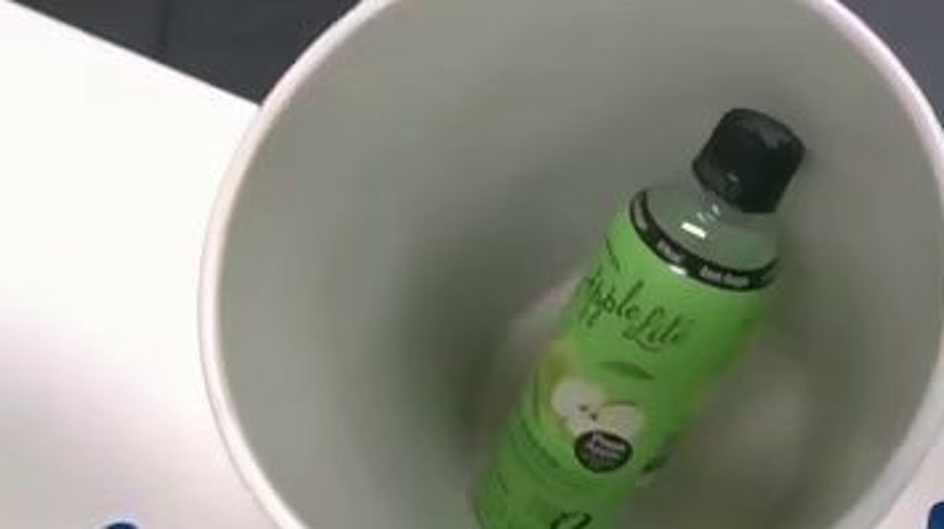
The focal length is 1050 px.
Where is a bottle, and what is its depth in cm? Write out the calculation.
Pixel: (626, 365)
Edge pixels: (570, 294), (714, 384)
Apparent size = √((714 - 570)² + (384 - 294)²) = 170 px
True size ≈ 6.1 cm
Distance = focal length · true size / apparent size = 1050 · 6.1 / 170 = 37.7 cm
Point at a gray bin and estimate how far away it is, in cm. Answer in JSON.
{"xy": [392, 182], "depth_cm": 37.1}
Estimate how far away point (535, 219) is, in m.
0.455
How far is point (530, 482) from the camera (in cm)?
40.5
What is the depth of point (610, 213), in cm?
46.6
